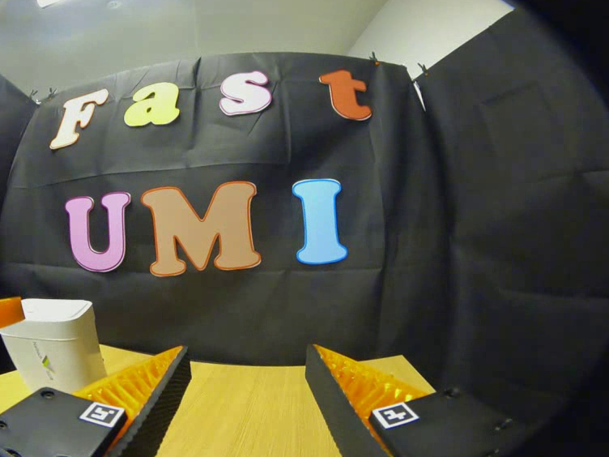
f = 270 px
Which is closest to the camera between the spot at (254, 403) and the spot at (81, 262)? spot at (254, 403)
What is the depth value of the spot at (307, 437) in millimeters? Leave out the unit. 343
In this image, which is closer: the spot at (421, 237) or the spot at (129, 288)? spot at (129, 288)
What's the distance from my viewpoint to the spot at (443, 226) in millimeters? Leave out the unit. 817
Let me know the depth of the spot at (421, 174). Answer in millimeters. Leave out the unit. 839
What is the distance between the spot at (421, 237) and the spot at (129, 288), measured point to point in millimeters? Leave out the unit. 944
